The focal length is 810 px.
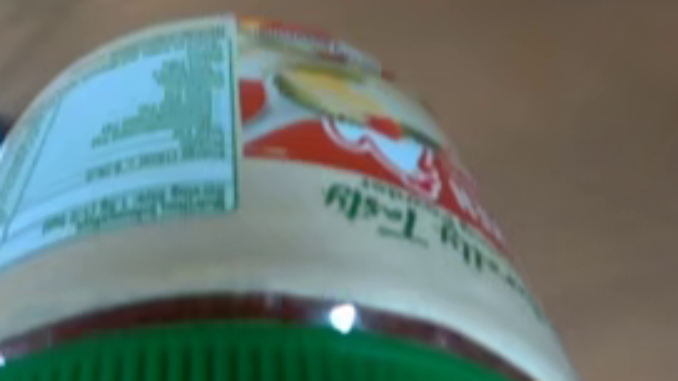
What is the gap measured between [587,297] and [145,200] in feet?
1.19

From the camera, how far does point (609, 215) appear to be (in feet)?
1.35

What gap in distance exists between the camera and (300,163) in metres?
0.08

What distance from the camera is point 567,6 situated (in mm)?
434

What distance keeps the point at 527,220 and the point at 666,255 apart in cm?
6.4

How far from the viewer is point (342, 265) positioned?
6.9 cm

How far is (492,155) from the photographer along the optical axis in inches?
16.80

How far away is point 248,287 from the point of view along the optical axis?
0.213 ft

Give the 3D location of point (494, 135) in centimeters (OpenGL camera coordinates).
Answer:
(7.8, 2.9, -42.8)

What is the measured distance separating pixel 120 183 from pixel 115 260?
0.42 inches

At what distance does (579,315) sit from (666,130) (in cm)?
9.9

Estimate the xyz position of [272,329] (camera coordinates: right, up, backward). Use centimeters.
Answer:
(-0.5, -1.1, -6.2)

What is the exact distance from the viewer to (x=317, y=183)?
77 millimetres

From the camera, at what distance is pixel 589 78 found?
425mm

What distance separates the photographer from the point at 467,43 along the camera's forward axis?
440mm

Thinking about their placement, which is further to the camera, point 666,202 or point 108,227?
point 666,202

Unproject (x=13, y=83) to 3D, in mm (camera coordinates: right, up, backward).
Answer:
(-206, 68, -487)

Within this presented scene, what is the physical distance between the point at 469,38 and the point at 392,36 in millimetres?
41

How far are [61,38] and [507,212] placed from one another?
11.25 inches
